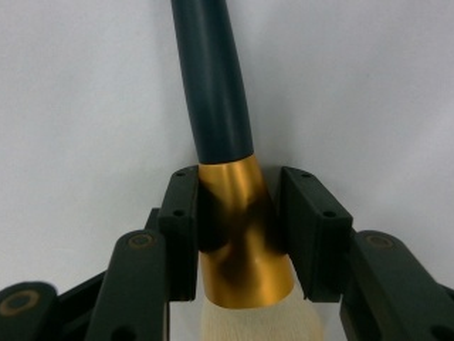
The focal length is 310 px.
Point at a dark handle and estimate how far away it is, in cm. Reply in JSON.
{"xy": [213, 85], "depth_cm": 7.5}
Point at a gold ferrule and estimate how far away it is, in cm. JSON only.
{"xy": [237, 242], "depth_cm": 7.9}
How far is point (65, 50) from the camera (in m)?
0.091
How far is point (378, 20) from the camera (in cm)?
8.9
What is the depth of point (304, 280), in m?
0.074
